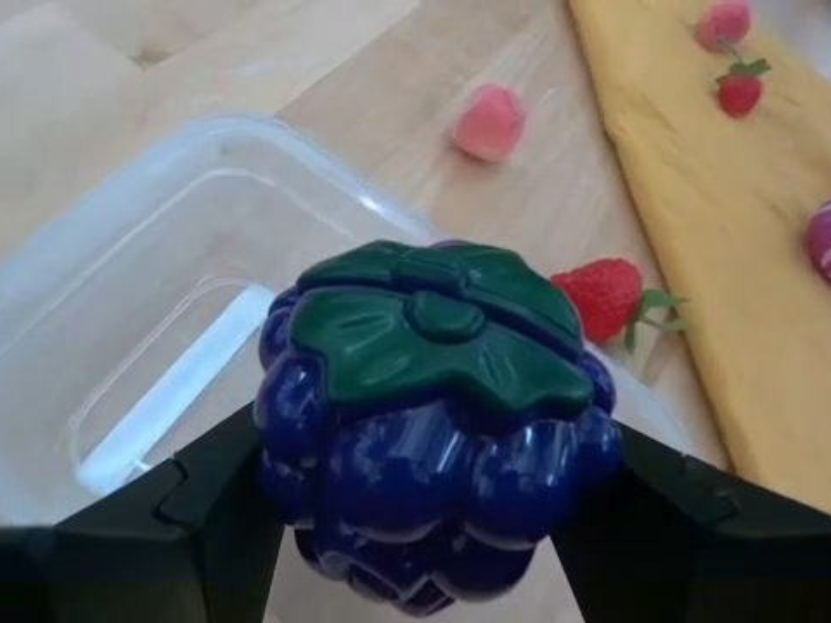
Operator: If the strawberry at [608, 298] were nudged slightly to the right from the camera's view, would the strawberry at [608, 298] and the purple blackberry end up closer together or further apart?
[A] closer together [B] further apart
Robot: B
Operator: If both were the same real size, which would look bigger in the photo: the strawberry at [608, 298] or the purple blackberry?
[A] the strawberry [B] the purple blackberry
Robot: B
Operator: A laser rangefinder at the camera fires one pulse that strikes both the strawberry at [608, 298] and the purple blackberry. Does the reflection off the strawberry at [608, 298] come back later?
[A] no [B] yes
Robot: B
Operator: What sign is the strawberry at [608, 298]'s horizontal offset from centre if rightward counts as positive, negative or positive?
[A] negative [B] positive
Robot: B
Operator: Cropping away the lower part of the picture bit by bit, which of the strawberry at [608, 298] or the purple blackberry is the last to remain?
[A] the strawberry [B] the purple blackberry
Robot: A
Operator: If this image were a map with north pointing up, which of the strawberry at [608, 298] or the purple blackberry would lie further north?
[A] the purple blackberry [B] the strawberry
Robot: B
